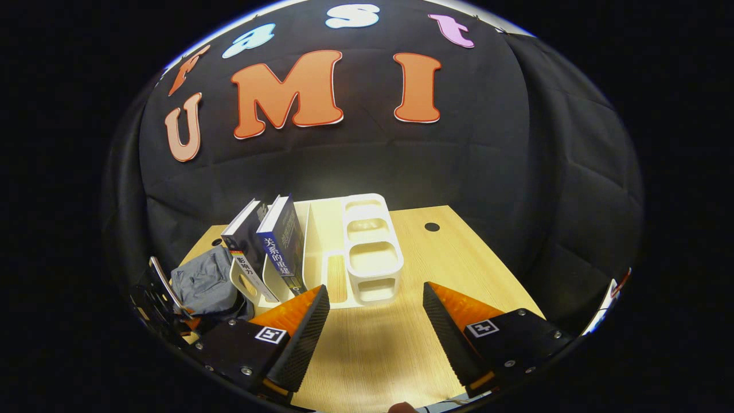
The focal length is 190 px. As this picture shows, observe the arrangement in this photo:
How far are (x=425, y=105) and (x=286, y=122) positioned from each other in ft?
1.378

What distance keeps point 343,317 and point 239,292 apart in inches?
11.16

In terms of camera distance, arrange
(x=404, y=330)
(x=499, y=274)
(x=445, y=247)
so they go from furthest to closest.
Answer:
(x=445, y=247)
(x=499, y=274)
(x=404, y=330)

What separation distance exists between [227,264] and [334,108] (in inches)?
24.49

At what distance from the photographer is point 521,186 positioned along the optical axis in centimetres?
65.0

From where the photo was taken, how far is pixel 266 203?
0.617 m

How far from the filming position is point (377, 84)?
40.1cm

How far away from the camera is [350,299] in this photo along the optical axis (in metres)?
0.378

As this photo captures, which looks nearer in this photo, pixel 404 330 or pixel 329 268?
pixel 404 330

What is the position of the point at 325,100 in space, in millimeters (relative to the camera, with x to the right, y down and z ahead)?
(-118, -349, 413)

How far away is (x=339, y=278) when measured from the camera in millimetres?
439

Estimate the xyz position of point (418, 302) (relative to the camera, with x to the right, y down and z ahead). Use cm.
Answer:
(11.8, 24.0, 36.8)

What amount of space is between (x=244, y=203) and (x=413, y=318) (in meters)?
0.714

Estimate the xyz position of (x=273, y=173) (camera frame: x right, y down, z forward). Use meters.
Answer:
(-0.315, -0.144, 0.546)

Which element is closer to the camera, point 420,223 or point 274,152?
point 274,152

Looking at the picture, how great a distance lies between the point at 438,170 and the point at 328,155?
389mm

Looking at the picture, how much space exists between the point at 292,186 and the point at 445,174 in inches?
21.67

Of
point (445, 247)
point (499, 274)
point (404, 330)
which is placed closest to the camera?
point (404, 330)

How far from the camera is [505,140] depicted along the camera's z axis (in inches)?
21.13

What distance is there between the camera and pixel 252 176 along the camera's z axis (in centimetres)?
53.9

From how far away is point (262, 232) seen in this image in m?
0.246

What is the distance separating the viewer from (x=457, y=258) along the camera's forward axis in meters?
0.486

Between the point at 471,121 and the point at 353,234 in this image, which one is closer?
the point at 353,234
